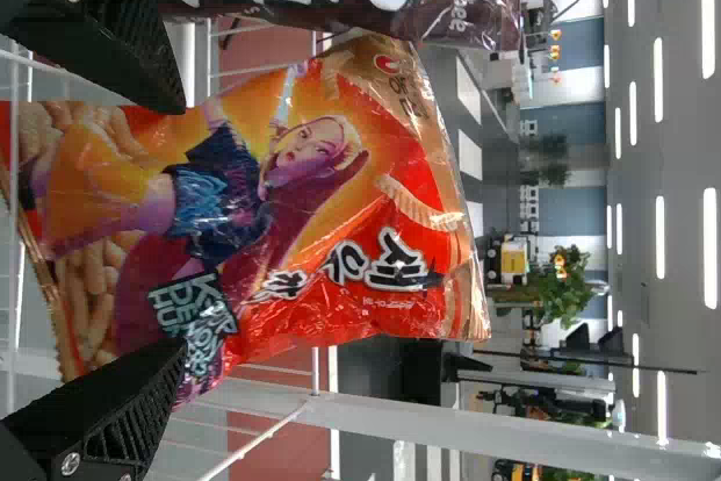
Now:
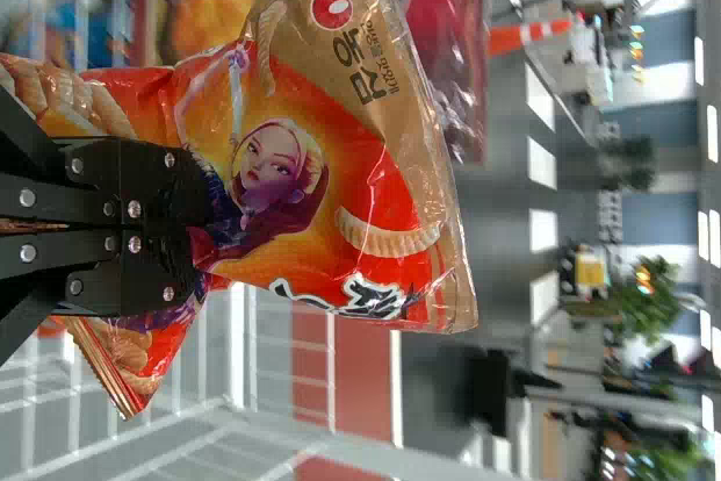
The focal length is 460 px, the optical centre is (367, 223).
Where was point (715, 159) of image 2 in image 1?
[619, 157]
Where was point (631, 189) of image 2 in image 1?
[547, 184]
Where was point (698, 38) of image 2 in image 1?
[606, 45]
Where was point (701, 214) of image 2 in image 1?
[609, 207]
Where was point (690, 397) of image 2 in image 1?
[598, 373]
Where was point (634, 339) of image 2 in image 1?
[551, 322]
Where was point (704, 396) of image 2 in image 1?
[610, 371]
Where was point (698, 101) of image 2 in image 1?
[606, 103]
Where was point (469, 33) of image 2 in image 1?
out of view
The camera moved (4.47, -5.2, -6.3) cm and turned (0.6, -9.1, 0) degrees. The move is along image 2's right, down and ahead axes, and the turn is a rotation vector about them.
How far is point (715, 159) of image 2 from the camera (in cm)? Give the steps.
In image 1: (619, 157)
Lens distortion: small
With the camera's turn undone = (619, 157) rotated by (-0.6, 9.1, 0) degrees = (723, 155)
Shift in x = 723 − 715 = 8 px, too small to triangulate
Depth by eye ≈ 503.6 cm
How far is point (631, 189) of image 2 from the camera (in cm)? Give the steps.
In image 1: (547, 184)
Lens distortion: small
With the camera's turn undone = (547, 184) rotated by (-0.6, 9.1, 0) degrees = (637, 186)
Shift in x = 637 − 631 = 6 px, too small to triangulate
Depth by eye ≈ 579.1 cm
